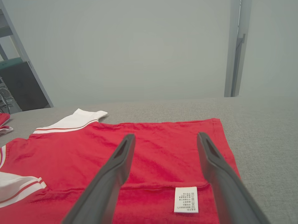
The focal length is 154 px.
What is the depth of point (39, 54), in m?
0.725
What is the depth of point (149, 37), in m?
0.628
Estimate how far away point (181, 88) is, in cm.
73.1
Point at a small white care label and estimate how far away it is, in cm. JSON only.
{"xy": [186, 199], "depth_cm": 17.5}
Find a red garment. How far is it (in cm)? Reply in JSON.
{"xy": [164, 155], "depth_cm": 24.5}
